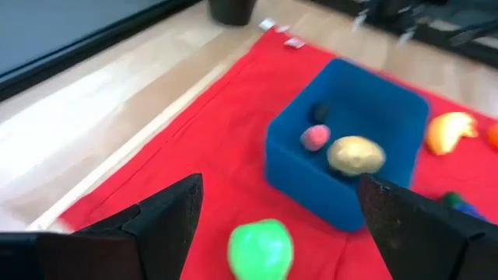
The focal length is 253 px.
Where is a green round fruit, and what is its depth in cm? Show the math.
Pixel: (261, 248)
Opposite edges: (228, 249), (293, 249)
Span in the image = 293 - 228 = 65 px
Real span ≈ 4.8 cm
Distance from the camera = focal length · real span / span in the image = 253 · 4.8 / 65 = 18.7 cm
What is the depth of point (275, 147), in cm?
21.3
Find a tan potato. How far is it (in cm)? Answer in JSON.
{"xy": [355, 154], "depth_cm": 26.4}
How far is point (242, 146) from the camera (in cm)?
28.3
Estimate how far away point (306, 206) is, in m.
0.246
